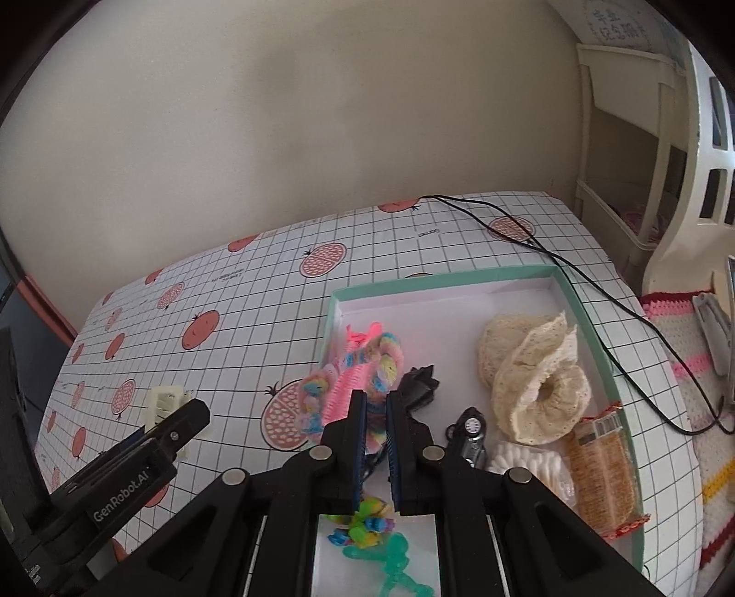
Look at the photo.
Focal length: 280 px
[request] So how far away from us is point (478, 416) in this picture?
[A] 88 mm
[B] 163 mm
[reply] [B]
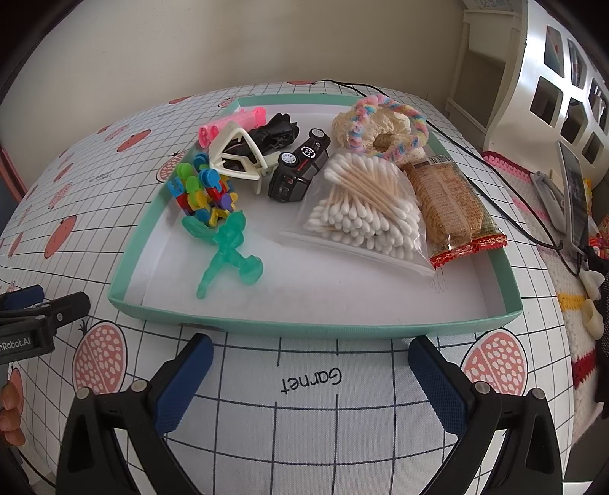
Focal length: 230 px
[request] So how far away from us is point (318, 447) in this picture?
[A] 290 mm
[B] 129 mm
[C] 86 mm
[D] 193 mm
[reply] [C]
